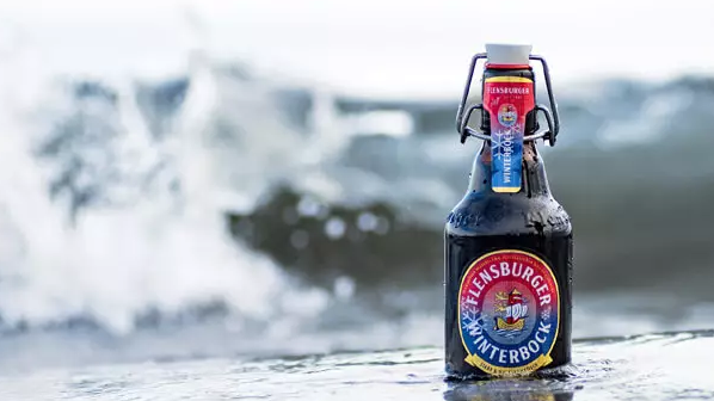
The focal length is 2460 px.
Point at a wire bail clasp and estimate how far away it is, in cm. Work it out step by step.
Pixel: (480, 106)
Opposite edges: (460, 106), (559, 109)
Apparent size = √((559 − 460)² + (109 − 106)²) = 99 px
Actual size ≈ 5.5 cm
Distance = focal length × actual size / apparent size = 2460 × 5.5 / 99 = 136.7 cm
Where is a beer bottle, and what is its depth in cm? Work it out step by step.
Pixel: (509, 229)
Opposite edges: (505, 376), (509, 44)
Apparent size = √((509 − 505)² + (376 − 44)²) = 332 px
Actual size ≈ 18.2 cm
Distance = focal length × actual size / apparent size = 2460 × 18.2 / 332 = 134.9 cm
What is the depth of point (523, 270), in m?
1.334
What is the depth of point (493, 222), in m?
1.337
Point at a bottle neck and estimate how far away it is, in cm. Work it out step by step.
Pixel: (527, 183)
Opposite edges: (469, 172), (548, 178)
Apparent size = √((548 − 469)² + (178 − 172)²) = 79 px
Actual size ≈ 4.4 cm
Distance = focal length × actual size / apparent size = 2460 × 4.4 / 79 = 137.0 cm
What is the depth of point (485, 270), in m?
1.334
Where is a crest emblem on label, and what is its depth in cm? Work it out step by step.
Pixel: (509, 313)
Opposite edges: (508, 376), (510, 250)
Apparent size = √((510 − 508)² + (376 − 250)²) = 126 px
Actual size ≈ 6.9 cm
Distance = focal length × actual size / apparent size = 2460 × 6.9 / 126 = 134.7 cm
